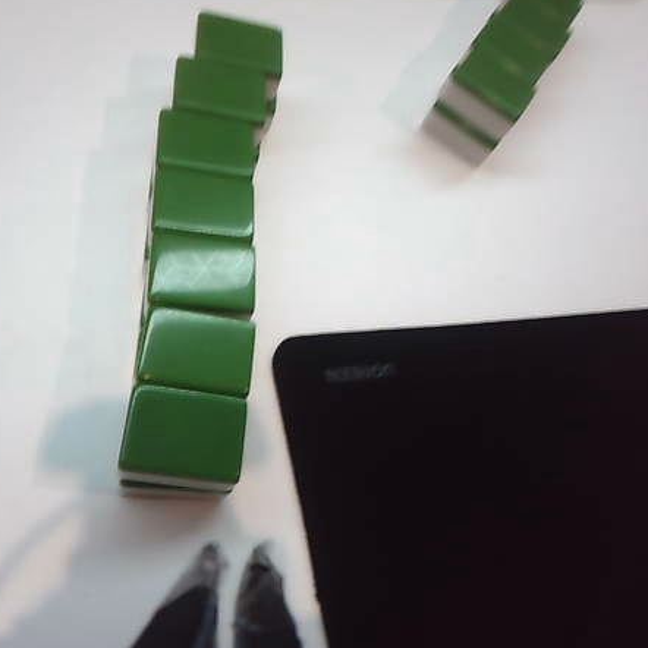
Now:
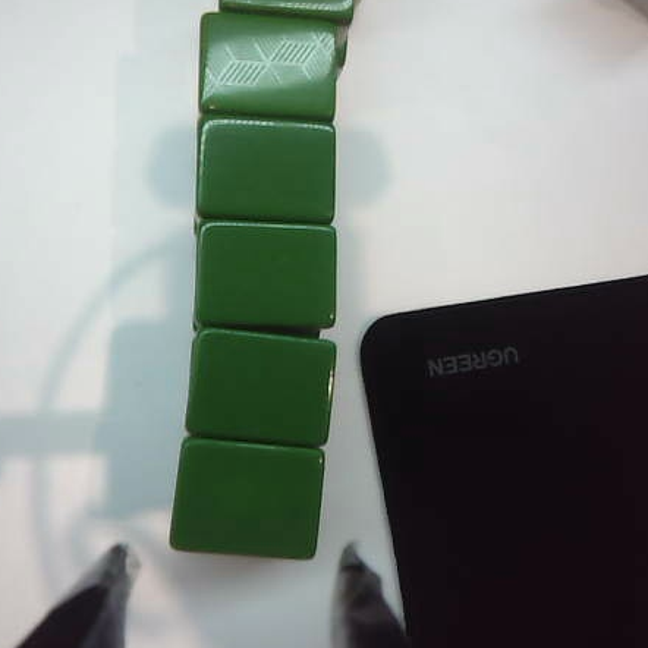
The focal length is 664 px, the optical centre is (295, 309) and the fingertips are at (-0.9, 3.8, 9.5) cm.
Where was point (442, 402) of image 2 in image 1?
[337, 402]
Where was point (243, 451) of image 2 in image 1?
[184, 397]
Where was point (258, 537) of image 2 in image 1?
[193, 462]
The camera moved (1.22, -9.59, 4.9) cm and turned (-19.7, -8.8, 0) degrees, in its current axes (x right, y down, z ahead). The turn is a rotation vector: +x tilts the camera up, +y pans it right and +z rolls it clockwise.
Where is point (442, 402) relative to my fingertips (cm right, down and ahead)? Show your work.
Match in image 1: (337, 402)
Lens distortion: small
With the camera's turn undone = (337, 402) rotated by (19.7, 8.8, 0) degrees = (443, 170)
Shift in y = 170 - 402 = -232 px
Pixels from centre = 170 - 309 = -139 px
Depth = (focal length · move down - pixels from centre · move ahead) / shift = (664 · (-9.59) - (-139) · 4.9) / (-232) = (-6367.76 - (-681.1)) / (-232) = -5686.66 / (-232) = 24.5 cm
Right of the camera = (x - centre x) · depth / focal length = (442 - 295) · 24.5 / 664 = 5.4 cm
Down from the camera = (y - centre y) · depth / focal length = (402 - 309) · 24.5 / 664 = 3.4 cm
From the fingertips = (right, down, depth) - fingertips = (5.4, 3.4, 24.5) - (-0.9, 3.8, 9.5) = (6.3, -0.4, 15.0) cm
If I closed now, would that point be between the fingertips? no
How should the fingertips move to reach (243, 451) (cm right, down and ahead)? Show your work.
Match in image 1: (184, 397)
Lens distortion: small
With the camera's turn undone = (184, 397) rotated by (19.7, 8.8, 0) degrees = (287, 166)
Shift in y = 166 - 451 = -285 px
Pixels from centre = 166 - 309 = -143 px
Depth = (focal length · move down - pixels from centre · move ahead) / shift = (664 · (-9.59) - (-143) · 4.9) / (-285) = (-6367.76 - (-700.7)) / (-285) = -5667.06 / (-285) = 19.9 cm
Right of the camera = (x - centre x) · depth / focal length = (243 - 295) · 19.9 / 664 = -1.6 cm
Down from the camera = (y - centre y) · depth / focal length = (451 - 309) · 19.9 / 664 = 4.3 cm
From the fingertips = (right, down, depth) - fingertips = (-1.6, 4.3, 19.9) - (-0.9, 3.8, 9.5) = (-0.7, 0.5, 10.4) cm
If I closed now, would that point be between the fingertips? no
